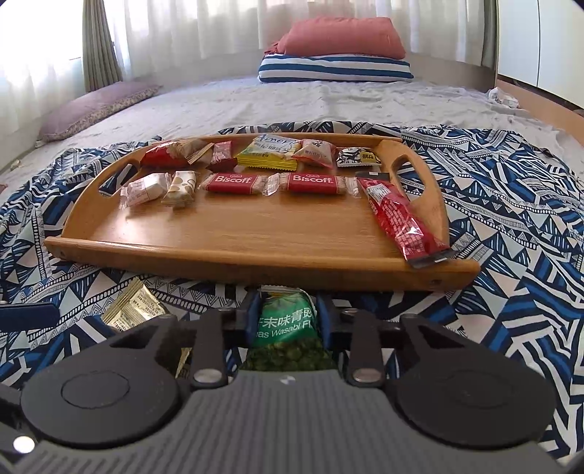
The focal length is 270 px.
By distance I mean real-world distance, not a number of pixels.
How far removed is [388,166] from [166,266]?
0.814 ft

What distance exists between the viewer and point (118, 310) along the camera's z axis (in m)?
0.153

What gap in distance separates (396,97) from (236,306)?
2.523 feet

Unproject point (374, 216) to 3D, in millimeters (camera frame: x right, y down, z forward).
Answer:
(74, -14, 227)

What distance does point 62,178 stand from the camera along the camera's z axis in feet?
1.297

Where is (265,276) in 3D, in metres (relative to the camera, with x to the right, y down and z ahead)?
(-0.014, 0.028, 0.171)

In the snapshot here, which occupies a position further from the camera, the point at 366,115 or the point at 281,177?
the point at 366,115

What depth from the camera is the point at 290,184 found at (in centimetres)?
25.2

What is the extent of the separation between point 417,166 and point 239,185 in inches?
6.97

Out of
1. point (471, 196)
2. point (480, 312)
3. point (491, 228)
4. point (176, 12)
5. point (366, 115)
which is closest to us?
point (480, 312)

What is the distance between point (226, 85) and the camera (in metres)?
1.019

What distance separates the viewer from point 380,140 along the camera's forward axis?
0.343m

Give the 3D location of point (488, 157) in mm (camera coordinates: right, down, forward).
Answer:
(310, -116, 329)

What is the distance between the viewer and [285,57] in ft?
3.134

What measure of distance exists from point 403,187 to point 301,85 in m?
0.768

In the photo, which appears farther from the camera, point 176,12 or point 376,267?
point 176,12

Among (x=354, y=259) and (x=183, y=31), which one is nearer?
(x=354, y=259)

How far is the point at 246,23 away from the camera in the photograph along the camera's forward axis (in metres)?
1.119

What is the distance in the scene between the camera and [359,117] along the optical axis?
50.4 centimetres

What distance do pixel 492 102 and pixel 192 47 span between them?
150.2cm

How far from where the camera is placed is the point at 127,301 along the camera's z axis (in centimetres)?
15.8

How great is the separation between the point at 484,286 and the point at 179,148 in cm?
34.8

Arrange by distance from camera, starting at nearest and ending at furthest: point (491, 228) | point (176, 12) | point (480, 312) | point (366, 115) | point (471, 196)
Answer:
point (480, 312) → point (491, 228) → point (471, 196) → point (366, 115) → point (176, 12)
